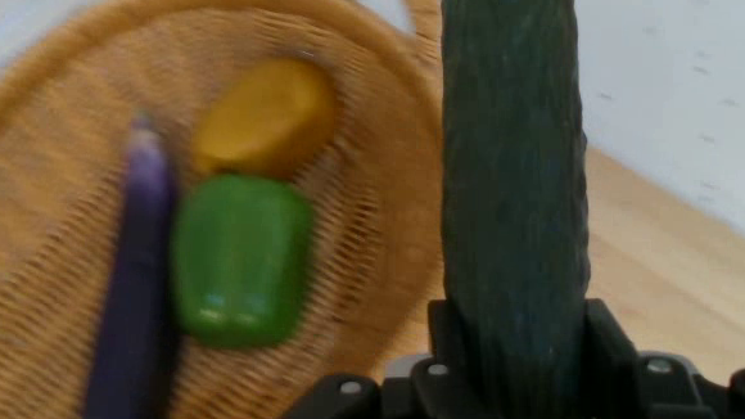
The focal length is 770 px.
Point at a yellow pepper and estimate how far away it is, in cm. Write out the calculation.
Location: (266, 115)
Edge pixels: (203, 112), (336, 120)
Span in pixels = sqrt((336 - 203)^2 + (120 - 112)^2) = 133 px
Physical span: about 7.1 cm
Distance = focal length * physical span / span in pixels = 770 * 7.1 / 133 = 41.1 cm
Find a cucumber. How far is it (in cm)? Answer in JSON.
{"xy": [510, 134], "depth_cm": 15.1}
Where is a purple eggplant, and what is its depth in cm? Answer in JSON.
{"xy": [132, 314], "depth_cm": 38.1}
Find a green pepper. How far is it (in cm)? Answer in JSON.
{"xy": [240, 261], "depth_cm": 36.4}
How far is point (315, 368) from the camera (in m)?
0.396
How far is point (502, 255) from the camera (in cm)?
15.5
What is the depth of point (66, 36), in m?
0.420
